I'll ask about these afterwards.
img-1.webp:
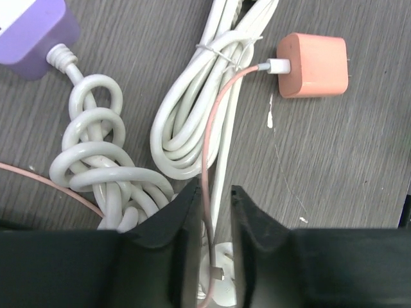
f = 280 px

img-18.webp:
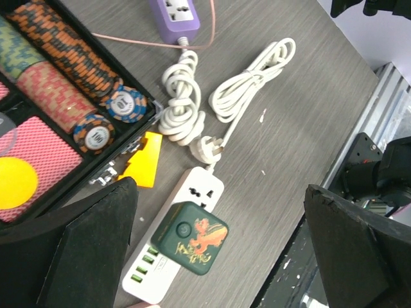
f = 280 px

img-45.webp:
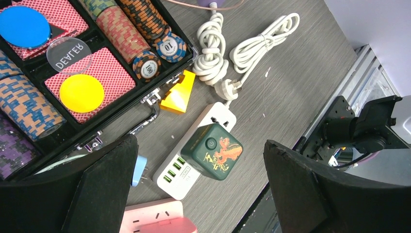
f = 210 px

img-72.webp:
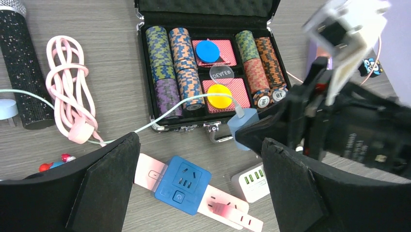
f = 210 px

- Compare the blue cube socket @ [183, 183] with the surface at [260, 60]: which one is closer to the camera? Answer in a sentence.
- The blue cube socket @ [183, 183] is the nearer one.
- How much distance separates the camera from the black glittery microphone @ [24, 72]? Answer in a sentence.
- The camera is 301 mm from the black glittery microphone @ [24, 72].
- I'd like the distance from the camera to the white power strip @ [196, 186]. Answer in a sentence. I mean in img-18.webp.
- The depth is 341 mm.
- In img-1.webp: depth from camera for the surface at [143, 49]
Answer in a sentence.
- Its depth is about 189 mm.
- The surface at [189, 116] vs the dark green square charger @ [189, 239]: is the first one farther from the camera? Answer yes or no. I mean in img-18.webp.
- Yes.
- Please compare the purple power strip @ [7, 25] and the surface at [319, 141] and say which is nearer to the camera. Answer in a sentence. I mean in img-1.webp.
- The purple power strip @ [7, 25] is closest.
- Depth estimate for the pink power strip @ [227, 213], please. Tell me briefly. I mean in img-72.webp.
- Roughly 279 mm from the viewpoint.
